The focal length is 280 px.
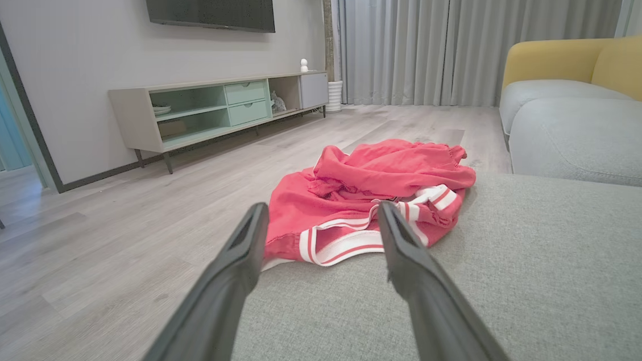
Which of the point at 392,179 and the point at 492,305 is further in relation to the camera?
the point at 392,179

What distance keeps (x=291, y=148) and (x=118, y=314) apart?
58.40 inches

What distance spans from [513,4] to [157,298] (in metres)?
3.86

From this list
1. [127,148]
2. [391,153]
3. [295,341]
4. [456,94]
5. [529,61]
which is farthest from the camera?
[456,94]

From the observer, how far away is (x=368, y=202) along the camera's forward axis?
13.40 inches

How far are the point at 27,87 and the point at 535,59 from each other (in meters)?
3.41

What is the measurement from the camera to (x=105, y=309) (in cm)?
72.7

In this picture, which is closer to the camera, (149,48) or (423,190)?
(423,190)

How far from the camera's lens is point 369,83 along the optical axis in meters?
3.79

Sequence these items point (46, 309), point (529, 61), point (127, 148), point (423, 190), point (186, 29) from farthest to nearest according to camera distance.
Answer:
1. point (529, 61)
2. point (186, 29)
3. point (127, 148)
4. point (46, 309)
5. point (423, 190)

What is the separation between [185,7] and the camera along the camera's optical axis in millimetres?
1857

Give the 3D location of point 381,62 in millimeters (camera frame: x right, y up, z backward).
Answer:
(790, 1525, -3629)

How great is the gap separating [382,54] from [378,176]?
3718 millimetres

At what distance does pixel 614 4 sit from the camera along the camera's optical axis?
96.26 inches

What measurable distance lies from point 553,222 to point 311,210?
0.27 meters

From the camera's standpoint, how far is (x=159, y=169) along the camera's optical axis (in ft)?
5.89

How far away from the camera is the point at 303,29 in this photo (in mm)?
3109

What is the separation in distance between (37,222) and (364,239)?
162.4 centimetres

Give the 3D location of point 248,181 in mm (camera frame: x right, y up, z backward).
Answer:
(-390, -7, -1512)

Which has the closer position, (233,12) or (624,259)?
(624,259)

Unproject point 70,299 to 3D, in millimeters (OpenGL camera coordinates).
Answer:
(-723, -343, -765)

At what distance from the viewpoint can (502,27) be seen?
2925 mm

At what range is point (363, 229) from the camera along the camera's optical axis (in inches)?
12.44
